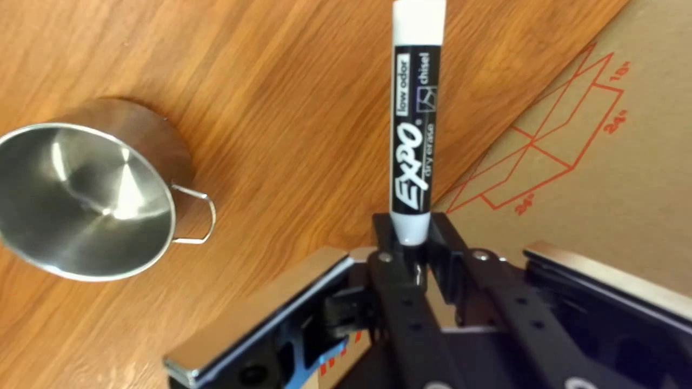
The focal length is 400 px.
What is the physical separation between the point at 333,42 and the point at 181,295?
0.231 meters

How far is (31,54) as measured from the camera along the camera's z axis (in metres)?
0.236

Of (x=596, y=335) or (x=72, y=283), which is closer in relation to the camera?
(x=596, y=335)

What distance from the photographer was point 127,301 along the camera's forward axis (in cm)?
32.2

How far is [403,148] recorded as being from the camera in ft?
0.472

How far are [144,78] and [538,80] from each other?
264 millimetres

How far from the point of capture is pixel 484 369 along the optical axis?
83 mm

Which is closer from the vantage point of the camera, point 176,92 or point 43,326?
point 176,92

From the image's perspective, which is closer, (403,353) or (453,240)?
(403,353)

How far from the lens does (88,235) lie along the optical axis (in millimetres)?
263

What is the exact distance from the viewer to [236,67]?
0.829 feet

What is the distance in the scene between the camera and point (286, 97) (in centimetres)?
26.5

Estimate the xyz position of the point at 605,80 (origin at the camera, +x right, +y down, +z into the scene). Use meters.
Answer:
(0.162, -0.073, 0.249)

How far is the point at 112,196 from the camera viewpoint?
280 mm

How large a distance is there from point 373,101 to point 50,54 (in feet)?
0.653

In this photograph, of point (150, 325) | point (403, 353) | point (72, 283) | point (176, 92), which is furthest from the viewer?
point (150, 325)

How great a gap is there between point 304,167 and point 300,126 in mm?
30

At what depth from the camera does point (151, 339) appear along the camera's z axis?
0.341 meters

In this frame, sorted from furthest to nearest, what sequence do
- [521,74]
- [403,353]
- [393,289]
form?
1. [521,74]
2. [393,289]
3. [403,353]

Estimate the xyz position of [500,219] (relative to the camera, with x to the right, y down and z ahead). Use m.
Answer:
(0.102, 0.015, 0.264)

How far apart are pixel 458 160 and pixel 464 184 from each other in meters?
0.021

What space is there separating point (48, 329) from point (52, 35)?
234 millimetres

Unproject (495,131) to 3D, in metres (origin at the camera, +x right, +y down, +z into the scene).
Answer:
(0.109, -0.048, 0.292)
